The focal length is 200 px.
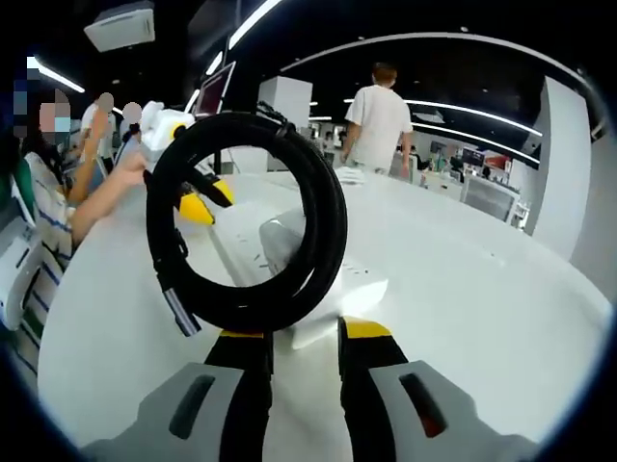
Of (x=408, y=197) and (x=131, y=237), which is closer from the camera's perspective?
(x=131, y=237)

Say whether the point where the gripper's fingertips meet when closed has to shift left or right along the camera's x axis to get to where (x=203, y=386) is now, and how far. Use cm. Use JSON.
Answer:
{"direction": "left", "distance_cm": 4.6}

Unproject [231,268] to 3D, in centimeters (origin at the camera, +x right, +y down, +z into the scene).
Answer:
(-7.5, 3.8, 19.0)

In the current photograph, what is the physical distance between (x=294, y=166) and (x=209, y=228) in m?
0.226

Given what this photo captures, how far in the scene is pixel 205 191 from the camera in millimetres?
266

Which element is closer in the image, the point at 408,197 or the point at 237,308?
the point at 237,308

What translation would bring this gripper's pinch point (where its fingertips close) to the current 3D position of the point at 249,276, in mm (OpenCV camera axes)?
(-61, -16, 37)

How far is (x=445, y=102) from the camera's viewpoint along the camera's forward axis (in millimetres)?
2976

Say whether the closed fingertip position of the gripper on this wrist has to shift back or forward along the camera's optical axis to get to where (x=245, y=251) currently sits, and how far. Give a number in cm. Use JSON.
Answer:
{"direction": "forward", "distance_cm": 6.1}

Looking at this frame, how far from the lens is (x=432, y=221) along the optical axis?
15.77 inches

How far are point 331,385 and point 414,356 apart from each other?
69 millimetres

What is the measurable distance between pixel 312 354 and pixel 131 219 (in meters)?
0.342

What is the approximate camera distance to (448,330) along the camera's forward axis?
13.8 cm

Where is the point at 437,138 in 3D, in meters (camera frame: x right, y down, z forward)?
(3.240, -2.294, 3.980)

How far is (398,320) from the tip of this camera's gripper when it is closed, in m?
0.077

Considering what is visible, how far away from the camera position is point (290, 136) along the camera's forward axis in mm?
83

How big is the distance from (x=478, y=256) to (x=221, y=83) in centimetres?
91.5

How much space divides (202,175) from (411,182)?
2.286 m

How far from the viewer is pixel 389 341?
0.076 m

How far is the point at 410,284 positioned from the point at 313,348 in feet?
0.435

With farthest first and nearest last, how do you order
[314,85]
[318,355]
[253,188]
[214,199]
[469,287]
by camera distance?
1. [314,85]
2. [253,188]
3. [214,199]
4. [469,287]
5. [318,355]

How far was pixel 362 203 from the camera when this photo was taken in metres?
0.451

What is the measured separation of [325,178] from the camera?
0.087 meters

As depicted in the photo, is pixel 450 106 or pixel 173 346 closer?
pixel 173 346

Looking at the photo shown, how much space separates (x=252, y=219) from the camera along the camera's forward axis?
0.242 meters

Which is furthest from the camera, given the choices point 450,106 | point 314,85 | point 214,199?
point 314,85

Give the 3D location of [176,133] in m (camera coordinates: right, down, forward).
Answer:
(-0.177, -0.131, 0.212)
